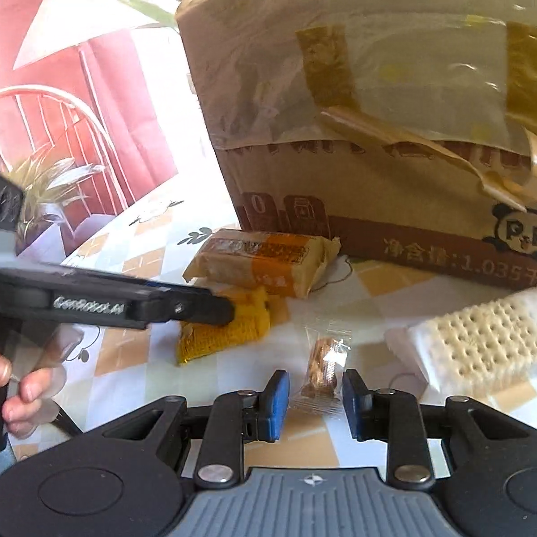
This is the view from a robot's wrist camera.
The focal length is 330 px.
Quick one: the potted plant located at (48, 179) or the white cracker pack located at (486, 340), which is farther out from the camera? potted plant
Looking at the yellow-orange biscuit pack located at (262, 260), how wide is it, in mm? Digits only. 43
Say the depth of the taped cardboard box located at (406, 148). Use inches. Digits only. 6.7
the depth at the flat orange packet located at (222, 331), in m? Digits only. 0.217
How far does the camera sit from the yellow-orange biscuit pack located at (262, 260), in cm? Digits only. 22.9
